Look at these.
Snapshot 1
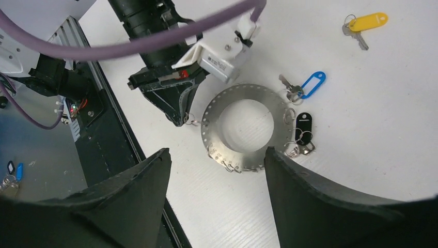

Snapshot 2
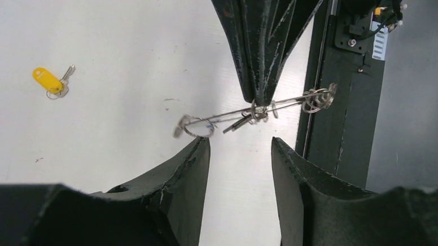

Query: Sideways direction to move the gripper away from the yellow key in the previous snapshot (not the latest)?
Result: left
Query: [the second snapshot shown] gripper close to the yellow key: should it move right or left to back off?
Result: right
